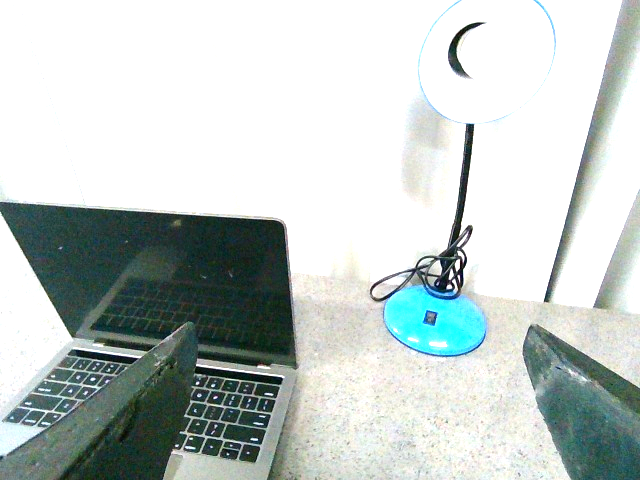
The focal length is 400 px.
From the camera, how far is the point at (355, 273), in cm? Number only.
68.1

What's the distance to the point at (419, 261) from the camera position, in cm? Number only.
59.6

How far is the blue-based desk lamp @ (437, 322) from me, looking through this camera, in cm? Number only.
52.4

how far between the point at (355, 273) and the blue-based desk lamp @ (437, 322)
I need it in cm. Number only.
19.1

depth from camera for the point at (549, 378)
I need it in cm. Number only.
8.9

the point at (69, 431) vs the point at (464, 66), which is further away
point at (464, 66)

